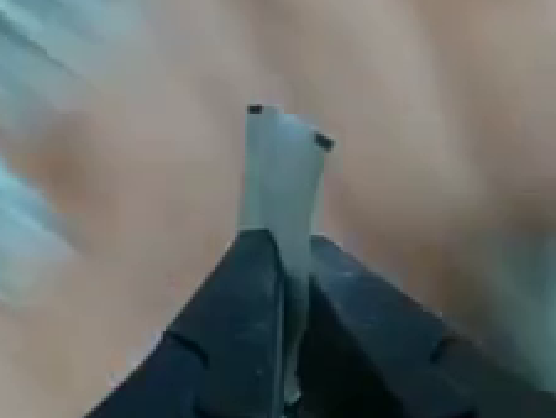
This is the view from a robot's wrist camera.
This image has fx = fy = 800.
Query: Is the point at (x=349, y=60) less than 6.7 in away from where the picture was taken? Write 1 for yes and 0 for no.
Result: 0
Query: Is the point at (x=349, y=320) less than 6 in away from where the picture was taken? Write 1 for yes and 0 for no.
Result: 1
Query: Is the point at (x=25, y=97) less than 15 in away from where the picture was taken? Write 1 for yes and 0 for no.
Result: 1
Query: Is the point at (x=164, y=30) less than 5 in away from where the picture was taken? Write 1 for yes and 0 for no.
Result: 0
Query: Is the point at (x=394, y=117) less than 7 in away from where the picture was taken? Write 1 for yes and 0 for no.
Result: 0
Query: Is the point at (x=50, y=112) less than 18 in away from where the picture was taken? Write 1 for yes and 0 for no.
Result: 1
